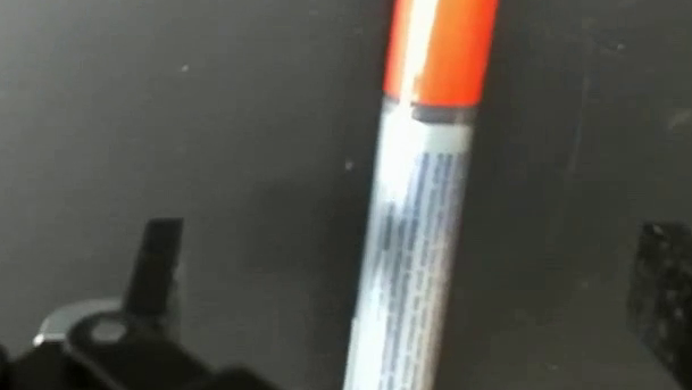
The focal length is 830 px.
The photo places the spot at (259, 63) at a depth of 168 millimetres.
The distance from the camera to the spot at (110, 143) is 172 millimetres.
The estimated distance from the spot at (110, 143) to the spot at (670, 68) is 115 millimetres.
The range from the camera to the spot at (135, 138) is 172 millimetres.
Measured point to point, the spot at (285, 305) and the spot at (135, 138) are 50 millimetres apart.
